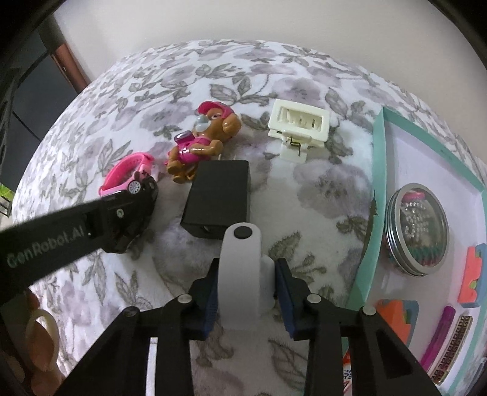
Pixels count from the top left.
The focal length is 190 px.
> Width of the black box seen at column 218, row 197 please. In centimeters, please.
Side to side, the width of the black box seen at column 218, row 197 is about 4.0 centimeters.
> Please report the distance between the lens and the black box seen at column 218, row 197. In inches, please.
Seen from the camera, the black box seen at column 218, row 197 lies at a depth of 4.6 inches.
